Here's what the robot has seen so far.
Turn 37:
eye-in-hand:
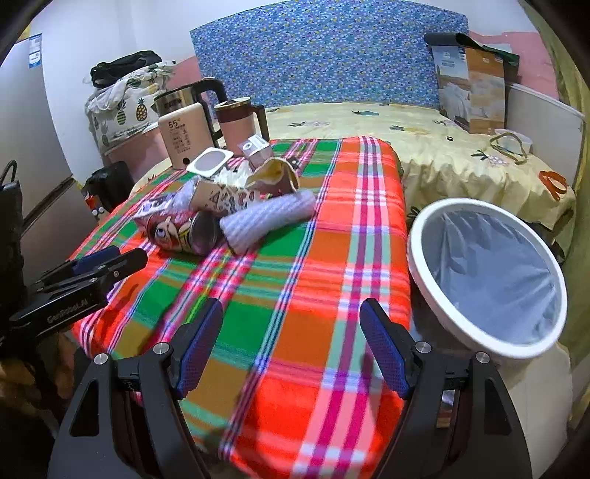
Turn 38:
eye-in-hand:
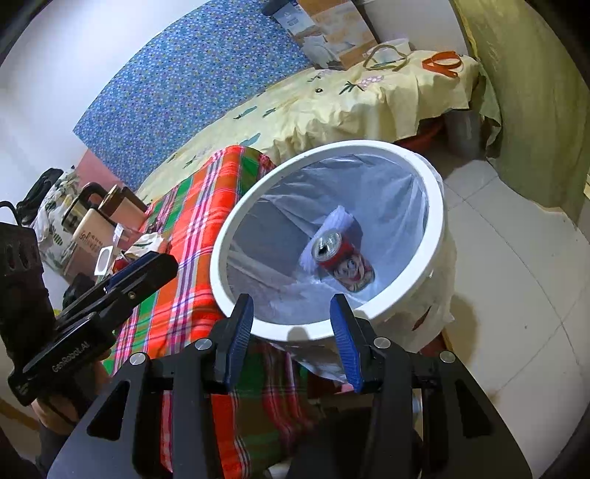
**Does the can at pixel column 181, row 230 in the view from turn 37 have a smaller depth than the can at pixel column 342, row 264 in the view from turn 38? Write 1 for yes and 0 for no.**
1

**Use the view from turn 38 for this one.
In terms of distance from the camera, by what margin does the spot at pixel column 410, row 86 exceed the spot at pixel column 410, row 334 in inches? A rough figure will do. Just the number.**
12

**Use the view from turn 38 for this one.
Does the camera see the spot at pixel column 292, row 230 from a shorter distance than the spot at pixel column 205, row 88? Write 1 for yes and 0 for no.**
1

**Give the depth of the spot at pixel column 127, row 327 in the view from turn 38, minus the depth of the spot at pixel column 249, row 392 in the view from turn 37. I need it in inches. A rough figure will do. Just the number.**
5

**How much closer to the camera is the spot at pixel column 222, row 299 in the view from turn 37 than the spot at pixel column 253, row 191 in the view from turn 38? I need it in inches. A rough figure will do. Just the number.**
4

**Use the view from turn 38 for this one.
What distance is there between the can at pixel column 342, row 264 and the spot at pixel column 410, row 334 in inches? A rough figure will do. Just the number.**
5

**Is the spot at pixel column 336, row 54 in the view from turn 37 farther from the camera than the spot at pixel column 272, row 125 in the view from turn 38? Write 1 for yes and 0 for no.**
1

